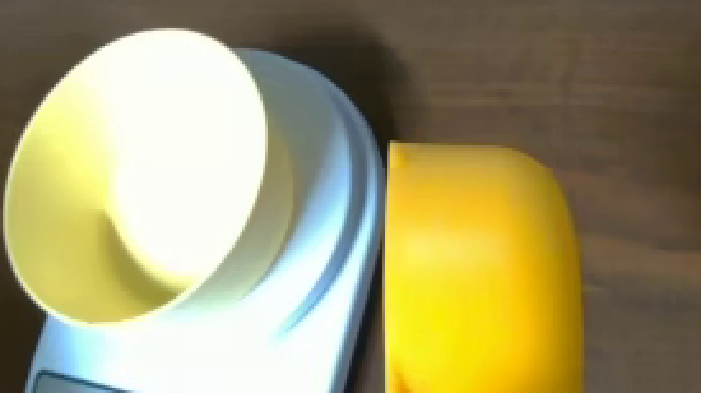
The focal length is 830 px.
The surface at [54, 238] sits thirty-four centimetres from the camera.
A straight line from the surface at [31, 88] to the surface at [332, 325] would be twenty-six centimetres long.
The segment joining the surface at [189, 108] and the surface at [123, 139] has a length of four centimetres.
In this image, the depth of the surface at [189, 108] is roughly thirty-five centimetres.
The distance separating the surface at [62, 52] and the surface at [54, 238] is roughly seventeen centimetres.
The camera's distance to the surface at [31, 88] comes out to forty-eight centimetres.
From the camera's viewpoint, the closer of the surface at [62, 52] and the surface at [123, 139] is the surface at [123, 139].
